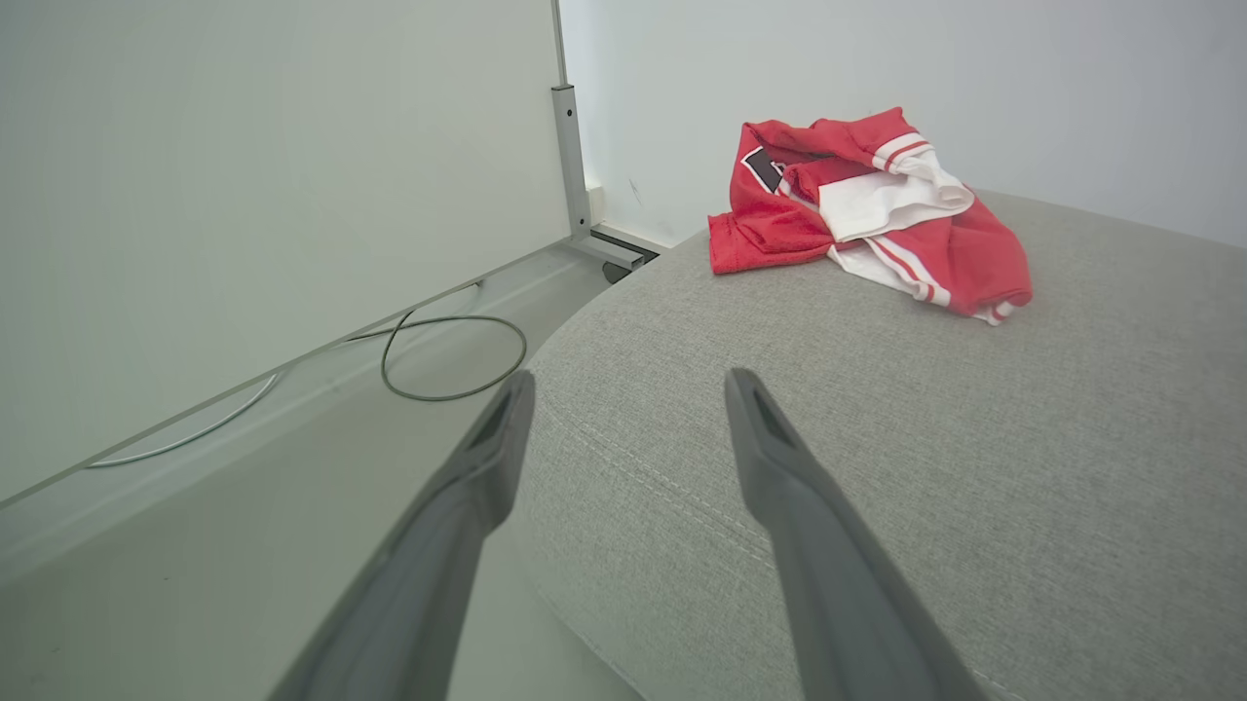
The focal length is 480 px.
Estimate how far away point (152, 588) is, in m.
0.519
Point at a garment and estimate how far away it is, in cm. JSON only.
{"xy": [846, 196], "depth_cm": 34.4}
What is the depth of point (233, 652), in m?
0.463
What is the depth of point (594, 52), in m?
0.883
